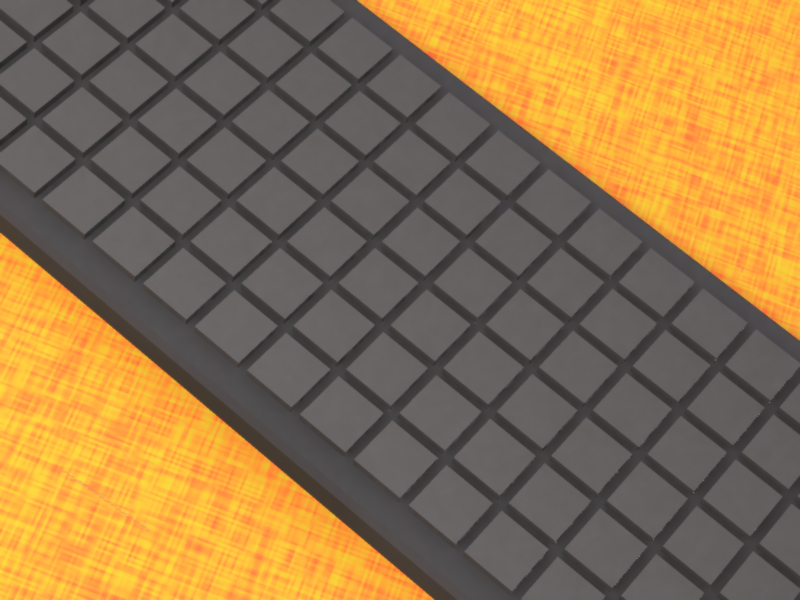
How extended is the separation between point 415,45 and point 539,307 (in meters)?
0.097

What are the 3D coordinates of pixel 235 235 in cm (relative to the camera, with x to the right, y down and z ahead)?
(-4.6, -1.8, 55.0)

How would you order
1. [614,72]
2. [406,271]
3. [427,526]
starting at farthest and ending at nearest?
1. [614,72]
2. [406,271]
3. [427,526]

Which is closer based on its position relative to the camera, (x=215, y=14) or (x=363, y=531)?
(x=363, y=531)

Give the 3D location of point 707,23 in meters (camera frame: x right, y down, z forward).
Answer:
(0.099, -0.089, 0.636)

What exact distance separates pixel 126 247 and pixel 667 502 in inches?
6.40

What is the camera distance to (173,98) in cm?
56.9

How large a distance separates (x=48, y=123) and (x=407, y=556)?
161 mm

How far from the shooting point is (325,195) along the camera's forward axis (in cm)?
56.3

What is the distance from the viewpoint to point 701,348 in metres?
0.556

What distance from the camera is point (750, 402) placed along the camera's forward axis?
21.61 inches

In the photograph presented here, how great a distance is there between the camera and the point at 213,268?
21.53 inches

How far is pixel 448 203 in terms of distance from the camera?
1.857 feet

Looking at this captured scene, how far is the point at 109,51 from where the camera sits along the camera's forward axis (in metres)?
0.574

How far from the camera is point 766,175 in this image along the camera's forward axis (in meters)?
0.610

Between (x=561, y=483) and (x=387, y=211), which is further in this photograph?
(x=387, y=211)

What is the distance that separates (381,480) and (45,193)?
12.5cm
